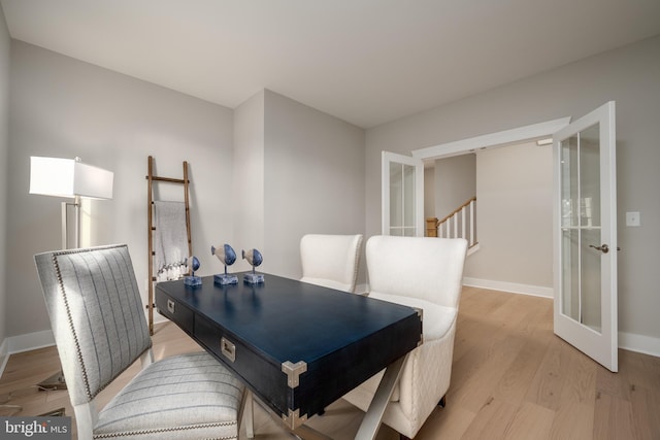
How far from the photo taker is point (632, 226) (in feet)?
7.72

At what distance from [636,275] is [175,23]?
4.27m

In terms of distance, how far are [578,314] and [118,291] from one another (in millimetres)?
3378

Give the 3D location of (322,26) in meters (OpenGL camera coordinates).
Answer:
(-0.06, 1.52, -2.14)

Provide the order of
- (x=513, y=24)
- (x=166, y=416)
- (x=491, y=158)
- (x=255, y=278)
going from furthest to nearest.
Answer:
(x=491, y=158) > (x=513, y=24) > (x=255, y=278) > (x=166, y=416)

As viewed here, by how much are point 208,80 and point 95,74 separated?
101cm

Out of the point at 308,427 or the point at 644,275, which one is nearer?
the point at 308,427

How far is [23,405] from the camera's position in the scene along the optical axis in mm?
1634

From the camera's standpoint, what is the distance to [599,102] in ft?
8.14

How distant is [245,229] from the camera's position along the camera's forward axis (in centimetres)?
329

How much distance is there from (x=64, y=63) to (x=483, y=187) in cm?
565

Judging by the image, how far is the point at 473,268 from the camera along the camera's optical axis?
15.9 feet

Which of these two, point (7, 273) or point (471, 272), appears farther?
point (471, 272)

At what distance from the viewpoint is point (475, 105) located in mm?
3225

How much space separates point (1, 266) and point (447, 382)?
10.6 feet

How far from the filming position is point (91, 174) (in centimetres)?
191

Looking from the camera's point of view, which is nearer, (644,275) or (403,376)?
(403,376)

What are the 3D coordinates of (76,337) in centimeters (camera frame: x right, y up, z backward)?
(-81, -38, -88)

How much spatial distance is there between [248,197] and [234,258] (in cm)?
183

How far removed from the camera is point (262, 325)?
909 millimetres

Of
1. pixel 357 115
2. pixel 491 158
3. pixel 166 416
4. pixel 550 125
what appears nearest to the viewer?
pixel 166 416

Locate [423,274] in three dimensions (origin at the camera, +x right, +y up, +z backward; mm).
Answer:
(525, -307, -1539)

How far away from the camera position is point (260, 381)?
0.74 m
